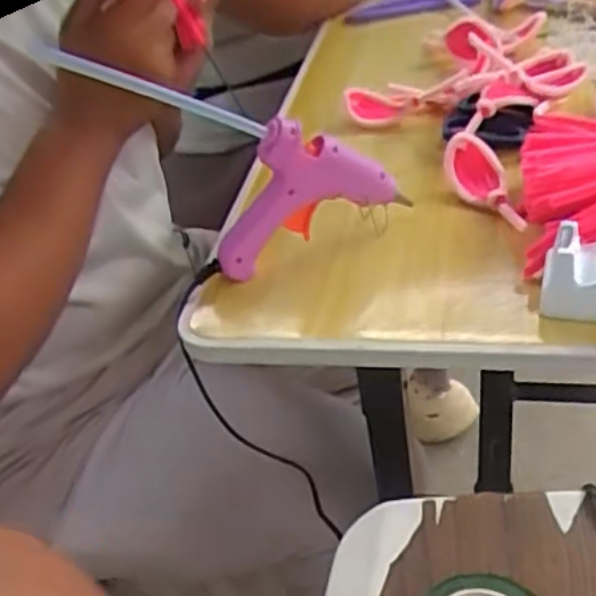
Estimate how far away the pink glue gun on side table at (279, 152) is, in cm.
50.8
